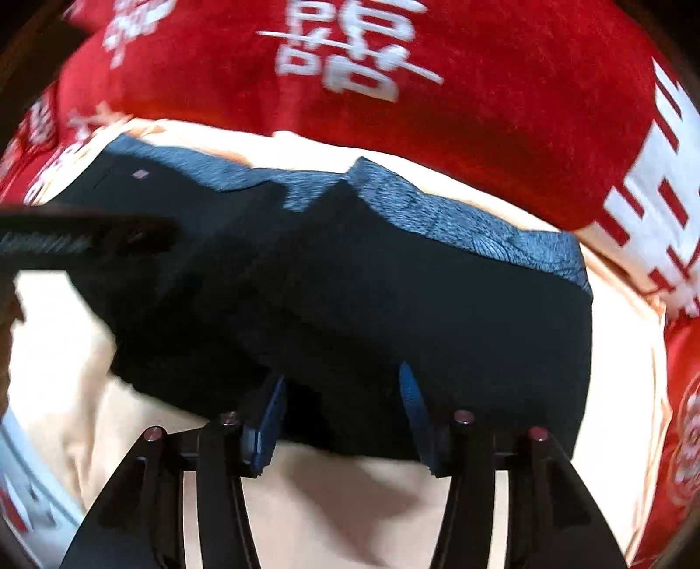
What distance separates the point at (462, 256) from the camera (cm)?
roughly 21.5 centimetres

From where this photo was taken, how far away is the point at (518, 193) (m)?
roughly 0.207 metres

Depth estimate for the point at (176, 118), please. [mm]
roughly 262 millimetres

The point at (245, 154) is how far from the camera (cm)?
roughly 25.8 centimetres

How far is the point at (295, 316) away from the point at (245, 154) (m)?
roughly 0.203 metres

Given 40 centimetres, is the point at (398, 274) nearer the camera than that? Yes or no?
yes

